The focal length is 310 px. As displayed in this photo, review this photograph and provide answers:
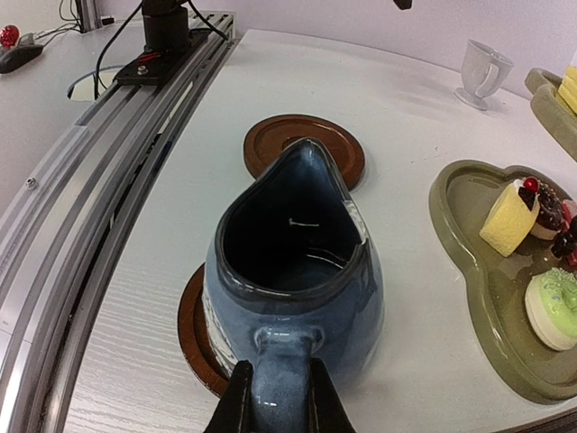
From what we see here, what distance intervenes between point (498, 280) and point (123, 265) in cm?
28.2

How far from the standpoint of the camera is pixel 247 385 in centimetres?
7.8

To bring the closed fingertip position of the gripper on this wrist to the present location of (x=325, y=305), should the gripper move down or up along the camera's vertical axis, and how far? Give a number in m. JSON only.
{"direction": "up", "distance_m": 0.026}

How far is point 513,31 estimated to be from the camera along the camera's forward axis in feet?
1.414

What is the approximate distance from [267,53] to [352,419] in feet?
1.549

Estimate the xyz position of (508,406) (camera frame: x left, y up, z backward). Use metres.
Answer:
(-0.155, -0.129, -0.145)

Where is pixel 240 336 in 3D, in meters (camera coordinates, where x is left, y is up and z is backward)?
(0.013, -0.038, -0.092)

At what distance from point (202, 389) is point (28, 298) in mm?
129

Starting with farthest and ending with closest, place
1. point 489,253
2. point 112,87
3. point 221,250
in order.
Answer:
point 112,87 > point 489,253 > point 221,250

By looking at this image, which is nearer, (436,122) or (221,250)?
(221,250)

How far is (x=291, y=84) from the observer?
0.373 m

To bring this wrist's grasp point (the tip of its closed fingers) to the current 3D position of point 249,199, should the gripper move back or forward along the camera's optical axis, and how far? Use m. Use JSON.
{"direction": "forward", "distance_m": 0.029}

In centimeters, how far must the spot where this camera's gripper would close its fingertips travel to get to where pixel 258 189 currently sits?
7.1

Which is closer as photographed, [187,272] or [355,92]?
[187,272]

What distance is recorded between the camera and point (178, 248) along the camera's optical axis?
20.5 cm

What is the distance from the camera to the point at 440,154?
0.311 meters

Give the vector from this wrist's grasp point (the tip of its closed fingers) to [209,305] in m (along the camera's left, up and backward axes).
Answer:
(0.025, 0.021, -0.012)

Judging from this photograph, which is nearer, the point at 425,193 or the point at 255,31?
the point at 425,193

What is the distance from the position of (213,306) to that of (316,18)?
1.866 feet

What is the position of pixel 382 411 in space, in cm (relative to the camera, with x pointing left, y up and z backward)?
(-5.7, -11.1, -14.7)

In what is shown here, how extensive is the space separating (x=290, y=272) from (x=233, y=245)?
1.78 inches

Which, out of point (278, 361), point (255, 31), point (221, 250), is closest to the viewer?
point (278, 361)

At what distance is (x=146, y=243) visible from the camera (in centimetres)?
20.4

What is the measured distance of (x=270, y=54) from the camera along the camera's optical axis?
43.5 centimetres

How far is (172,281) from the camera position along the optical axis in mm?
189

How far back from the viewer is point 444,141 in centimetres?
33.1

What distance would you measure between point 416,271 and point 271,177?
14.5 cm
